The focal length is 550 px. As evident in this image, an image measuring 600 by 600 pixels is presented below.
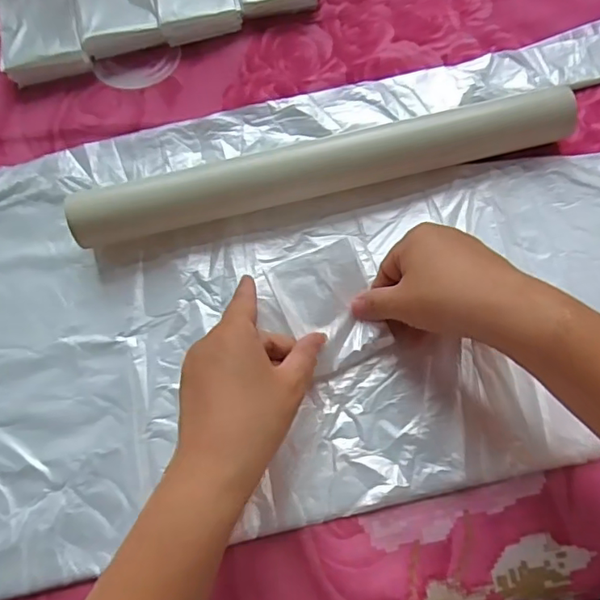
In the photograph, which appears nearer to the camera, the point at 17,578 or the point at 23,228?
the point at 17,578

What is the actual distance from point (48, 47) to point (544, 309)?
42.2 cm

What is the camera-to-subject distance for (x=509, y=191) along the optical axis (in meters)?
0.388

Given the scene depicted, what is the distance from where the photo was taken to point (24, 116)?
0.449 meters

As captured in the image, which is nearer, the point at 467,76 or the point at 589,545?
the point at 589,545

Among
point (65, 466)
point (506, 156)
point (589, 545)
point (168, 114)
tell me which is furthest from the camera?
point (168, 114)

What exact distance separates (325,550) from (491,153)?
290mm

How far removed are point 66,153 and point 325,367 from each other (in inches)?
10.25

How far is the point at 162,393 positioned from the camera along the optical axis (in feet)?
1.212

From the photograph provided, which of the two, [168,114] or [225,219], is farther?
[168,114]

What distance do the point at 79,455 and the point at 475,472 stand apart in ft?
0.821

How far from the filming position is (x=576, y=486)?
0.327m

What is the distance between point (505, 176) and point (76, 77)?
352 mm

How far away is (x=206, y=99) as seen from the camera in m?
0.441

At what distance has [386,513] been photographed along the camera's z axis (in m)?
0.335

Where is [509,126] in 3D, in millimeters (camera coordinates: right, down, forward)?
(150, -124, 382)

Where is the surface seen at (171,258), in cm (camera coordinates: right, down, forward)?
(-9.1, -3.0, 39.2)

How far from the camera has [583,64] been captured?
1.355 ft

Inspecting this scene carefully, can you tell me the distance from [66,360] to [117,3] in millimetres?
292

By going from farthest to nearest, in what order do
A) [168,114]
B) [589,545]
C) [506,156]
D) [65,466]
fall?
[168,114] → [506,156] → [65,466] → [589,545]

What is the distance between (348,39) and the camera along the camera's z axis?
0.448m

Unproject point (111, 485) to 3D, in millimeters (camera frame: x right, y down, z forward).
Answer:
(-119, 117, 355)

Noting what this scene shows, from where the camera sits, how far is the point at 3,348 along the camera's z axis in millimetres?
389
